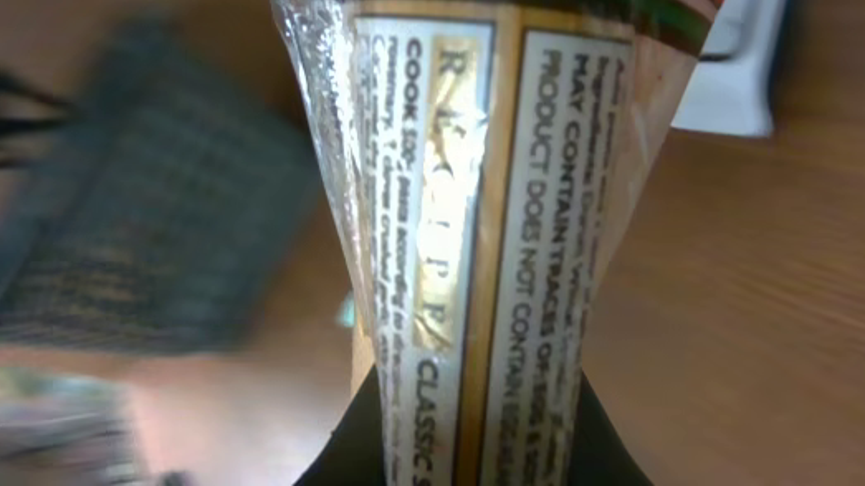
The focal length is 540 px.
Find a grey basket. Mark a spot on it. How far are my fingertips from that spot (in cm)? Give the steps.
Where the fingertips would meet: at (470, 383), depth ≈ 9.5 cm
Grey basket: at (136, 248), depth ≈ 62.0 cm
Ahead = object depth − fingertip depth = 62.0 − 9.5 = 52.5 cm
Right of the fingertips ≈ -39.0 cm
Down from the fingertips ≈ 3.8 cm
Total distance = √(ahead² + right² + down²) = √(52.5² + (-39.0)² + 3.8²) = 65.5 cm
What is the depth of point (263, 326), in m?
0.72
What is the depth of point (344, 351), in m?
0.59
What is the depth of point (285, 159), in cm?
72.0
